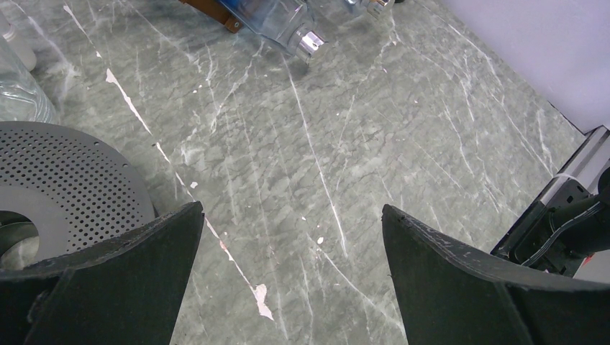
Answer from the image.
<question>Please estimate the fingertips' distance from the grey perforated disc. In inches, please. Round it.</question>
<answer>The fingertips are 7 inches from the grey perforated disc.</answer>
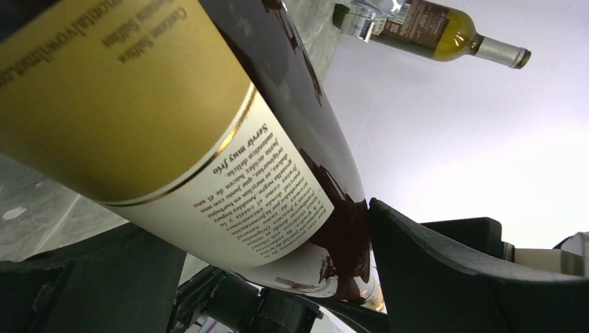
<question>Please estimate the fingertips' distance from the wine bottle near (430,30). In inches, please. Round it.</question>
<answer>The fingertips are 16 inches from the wine bottle near (430,30).</answer>
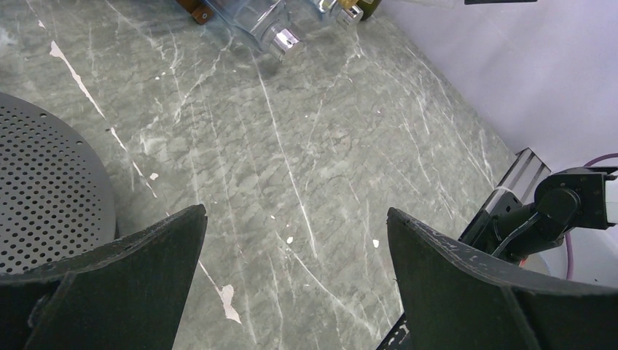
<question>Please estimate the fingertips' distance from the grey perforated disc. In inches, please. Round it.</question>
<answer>The fingertips are 6 inches from the grey perforated disc.</answer>
